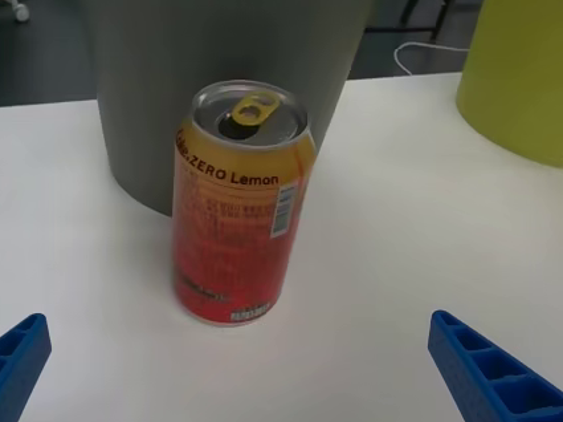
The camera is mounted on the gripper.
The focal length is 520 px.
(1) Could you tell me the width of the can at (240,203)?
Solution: approx. 6.2 cm
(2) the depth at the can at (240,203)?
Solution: approx. 22.5 cm
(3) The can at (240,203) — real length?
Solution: approx. 12.9 cm
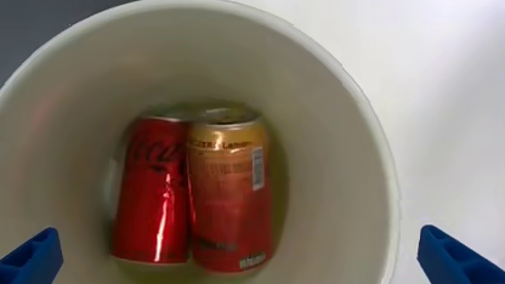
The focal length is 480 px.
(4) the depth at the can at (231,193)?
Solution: approx. 35.1 cm
